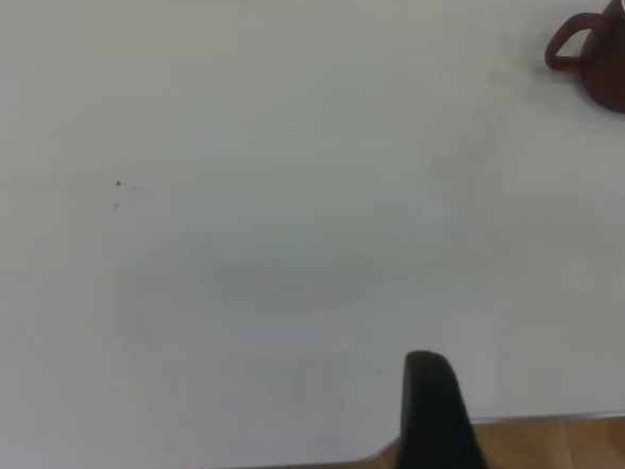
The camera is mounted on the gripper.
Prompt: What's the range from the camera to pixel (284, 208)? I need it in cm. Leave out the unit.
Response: 52.9

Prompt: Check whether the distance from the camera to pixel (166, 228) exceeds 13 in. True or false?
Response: True.

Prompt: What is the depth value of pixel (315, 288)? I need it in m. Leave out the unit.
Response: 0.497

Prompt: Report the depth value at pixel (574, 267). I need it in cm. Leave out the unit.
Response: 50.1

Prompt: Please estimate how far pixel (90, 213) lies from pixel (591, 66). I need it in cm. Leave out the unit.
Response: 42.9

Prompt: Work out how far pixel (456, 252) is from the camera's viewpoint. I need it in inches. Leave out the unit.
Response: 20.0

